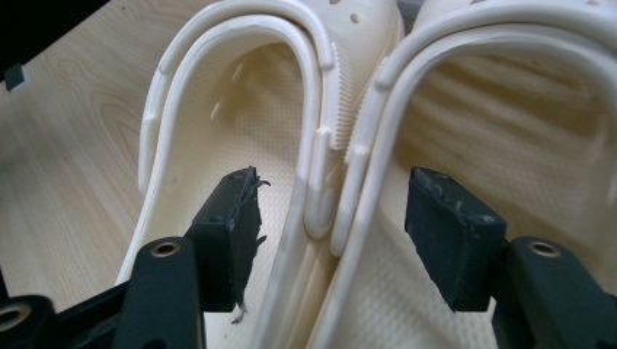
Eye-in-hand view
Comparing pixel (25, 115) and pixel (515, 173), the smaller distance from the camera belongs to pixel (515, 173).
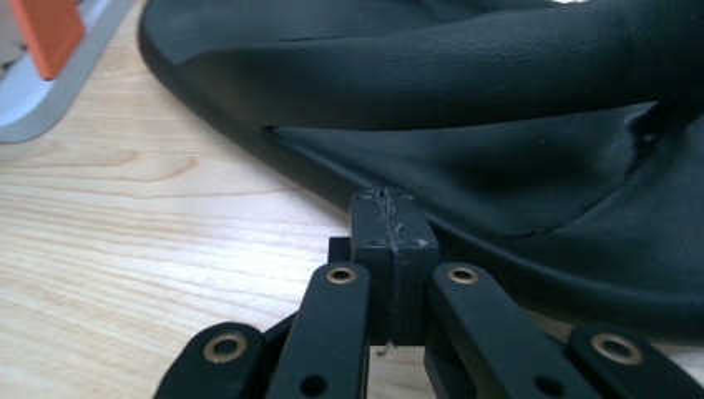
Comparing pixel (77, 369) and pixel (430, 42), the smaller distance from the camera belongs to pixel (430, 42).
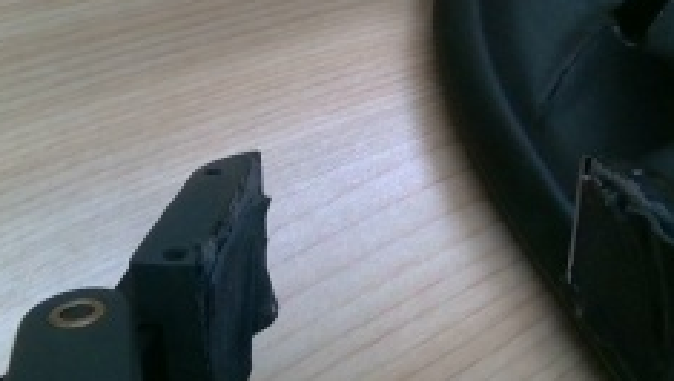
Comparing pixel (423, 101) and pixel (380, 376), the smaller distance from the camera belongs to pixel (380, 376).
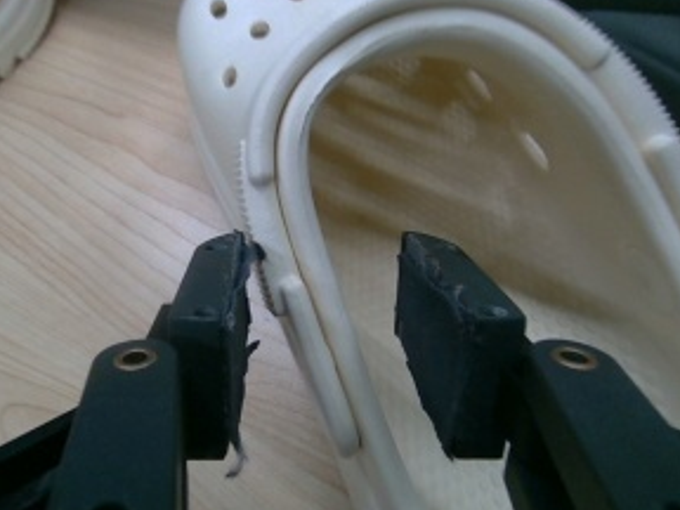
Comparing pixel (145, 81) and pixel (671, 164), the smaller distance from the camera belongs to pixel (671, 164).
